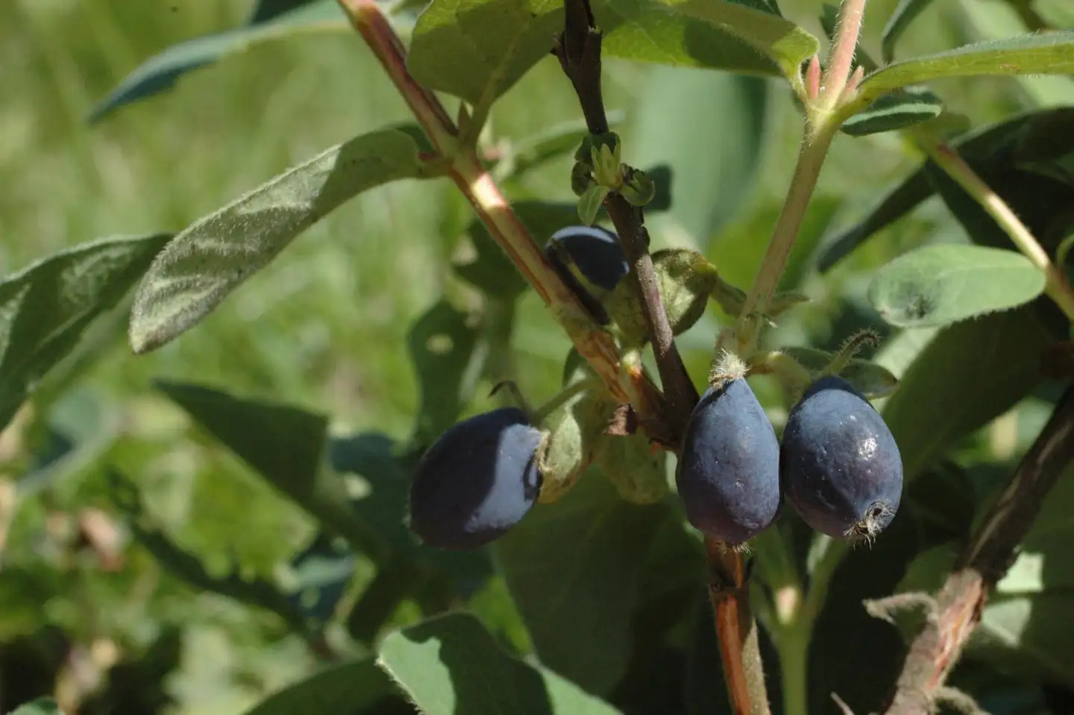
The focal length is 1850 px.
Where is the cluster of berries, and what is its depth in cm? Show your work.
Pixel: (711, 451)
Edges: (427, 451), (900, 459)
Apparent size = sqrt((900 - 427)**2 + (459 - 451)**2) = 473 px
Actual size ~ 3.6 cm
Depth = focal length * actual size / apparent size = 1850 * 3.6 / 473 = 14.1 cm
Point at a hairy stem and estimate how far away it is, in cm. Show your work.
Pixel: (784, 234)
Edges: (739, 353), (825, 125)
Apparent size = sqrt((825 - 739)**2 + (353 - 125)**2) = 244 px
Actual size ~ 2.0 cm
Depth = focal length * actual size / apparent size = 1850 * 2.0 / 244 = 15.2 cm
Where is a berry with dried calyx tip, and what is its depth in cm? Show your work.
Pixel: (729, 459)
Edges: (727, 354), (732, 543)
Apparent size = sqrt((732 - 727)**2 + (543 - 354)**2) = 189 px
Actual size ~ 1.4 cm
Depth = focal length * actual size / apparent size = 1850 * 1.4 / 189 = 13.7 cm
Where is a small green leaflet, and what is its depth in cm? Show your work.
Pixel: (259, 231)
Edges: (130, 324), (405, 132)
Apparent size = sqrt((405 - 130)**2 + (324 - 132)**2) = 335 px
Actual size ~ 2.8 cm
Depth = focal length * actual size / apparent size = 1850 * 2.8 / 335 = 15.5 cm
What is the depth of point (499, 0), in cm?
15.5
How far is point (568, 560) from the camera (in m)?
0.194
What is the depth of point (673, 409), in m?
0.151
